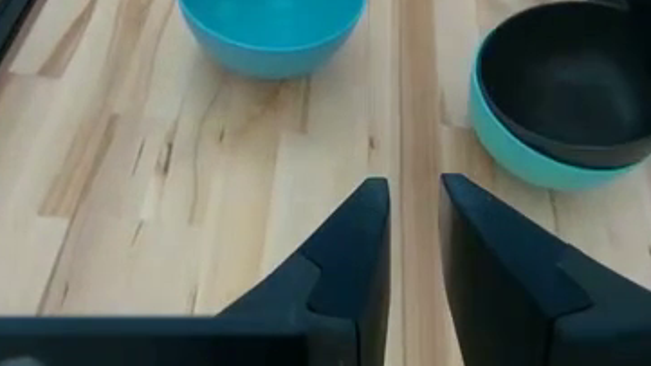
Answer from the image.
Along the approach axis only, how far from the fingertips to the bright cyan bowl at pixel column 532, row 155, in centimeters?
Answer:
27.9 centimeters
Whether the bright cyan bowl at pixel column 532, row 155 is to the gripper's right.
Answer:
yes
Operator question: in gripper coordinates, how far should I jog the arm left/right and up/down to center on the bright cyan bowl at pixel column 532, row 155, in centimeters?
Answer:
11.3 centimeters right, 12.3 centimeters down
